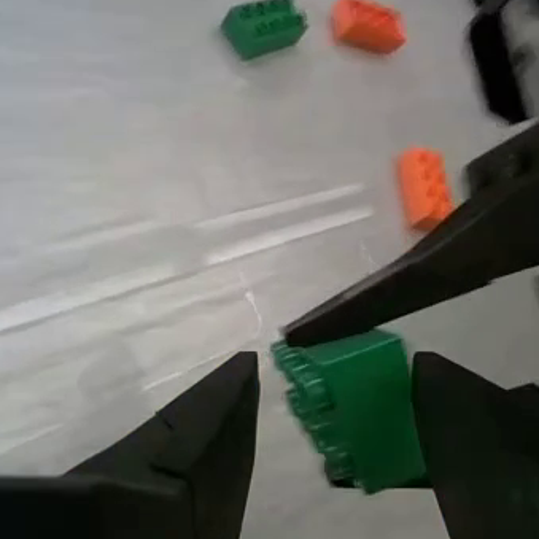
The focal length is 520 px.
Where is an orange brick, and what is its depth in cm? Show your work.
Position in the image: (420, 162)
Edge pixels: (401, 193), (446, 183)
Size in pixels = sqrt((446 - 401)**2 + (193 - 183)**2) = 46 px
Actual size ~ 3.7 cm
Depth = focal length * actual size / size in pixels = 520 * 3.7 / 46 = 41.8 cm
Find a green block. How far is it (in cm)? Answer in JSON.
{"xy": [350, 379], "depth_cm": 11.3}
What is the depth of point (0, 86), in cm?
27.3
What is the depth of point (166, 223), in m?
0.298
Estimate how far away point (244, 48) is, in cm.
36.7
